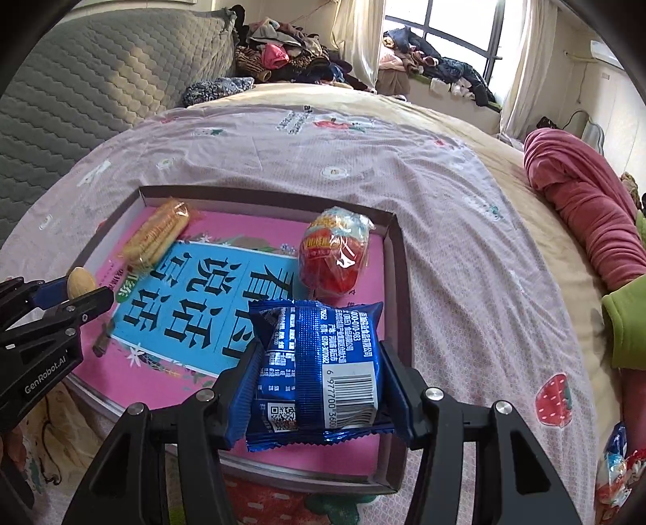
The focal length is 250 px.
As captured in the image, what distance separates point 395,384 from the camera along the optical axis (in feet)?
0.269

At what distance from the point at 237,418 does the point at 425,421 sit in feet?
0.198

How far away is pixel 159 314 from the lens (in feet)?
0.550

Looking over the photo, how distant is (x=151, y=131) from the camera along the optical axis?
1.385 ft

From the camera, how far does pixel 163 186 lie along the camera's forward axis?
0.231 meters

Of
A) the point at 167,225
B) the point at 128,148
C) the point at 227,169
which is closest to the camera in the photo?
the point at 167,225

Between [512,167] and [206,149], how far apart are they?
888 mm

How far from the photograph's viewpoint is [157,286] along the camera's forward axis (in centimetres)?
18.3

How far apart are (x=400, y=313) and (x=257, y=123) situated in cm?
48.4

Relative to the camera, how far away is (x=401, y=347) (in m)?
0.152

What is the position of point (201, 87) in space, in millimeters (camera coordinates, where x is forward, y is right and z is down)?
(730, -516, -844)

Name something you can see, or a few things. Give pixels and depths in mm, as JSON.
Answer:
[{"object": "pink-and-blue book cover", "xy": [190, 307], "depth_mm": 176}, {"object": "red jelly cup", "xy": [335, 255], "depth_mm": 161}, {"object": "blue snack packet", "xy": [323, 364], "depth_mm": 97}]

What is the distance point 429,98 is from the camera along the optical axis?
69.62 inches

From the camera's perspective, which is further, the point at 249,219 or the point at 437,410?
the point at 249,219

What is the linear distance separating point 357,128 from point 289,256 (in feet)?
1.366

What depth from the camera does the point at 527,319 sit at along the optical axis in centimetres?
19.3

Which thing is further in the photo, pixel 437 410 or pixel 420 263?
pixel 420 263

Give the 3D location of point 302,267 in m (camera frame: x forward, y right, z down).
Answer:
(0.178, -0.013, -0.011)
